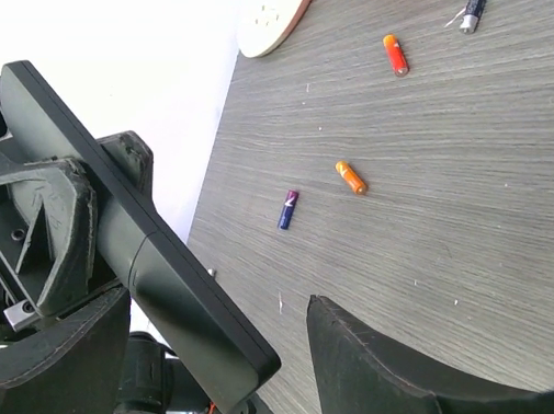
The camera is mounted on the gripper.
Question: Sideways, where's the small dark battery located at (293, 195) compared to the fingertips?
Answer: 7.4 centimetres right

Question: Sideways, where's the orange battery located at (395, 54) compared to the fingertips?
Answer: 14.3 centimetres right

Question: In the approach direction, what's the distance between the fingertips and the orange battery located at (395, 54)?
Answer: Approximately 27.2 centimetres

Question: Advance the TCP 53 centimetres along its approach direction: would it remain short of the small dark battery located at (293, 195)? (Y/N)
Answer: N

